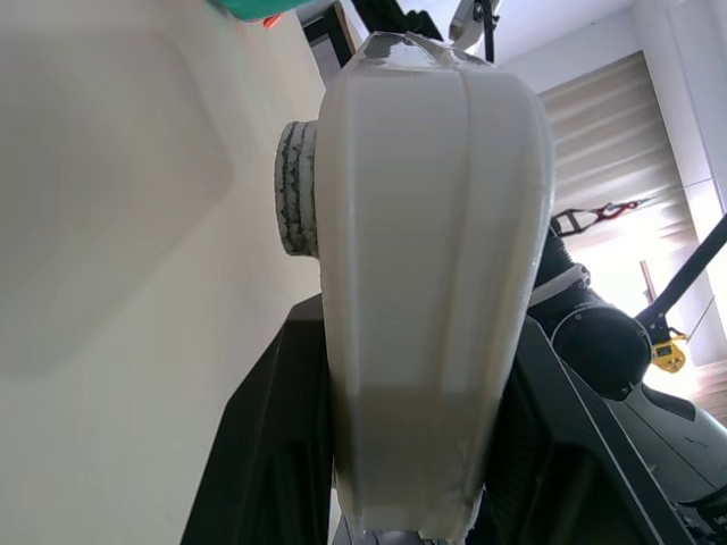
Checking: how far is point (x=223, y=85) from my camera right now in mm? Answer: 269mm
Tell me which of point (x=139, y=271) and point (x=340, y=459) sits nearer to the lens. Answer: point (x=340, y=459)
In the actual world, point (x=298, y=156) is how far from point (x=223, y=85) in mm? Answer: 237mm
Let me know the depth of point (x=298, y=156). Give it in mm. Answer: 66mm
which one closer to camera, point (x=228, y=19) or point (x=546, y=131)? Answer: point (x=546, y=131)
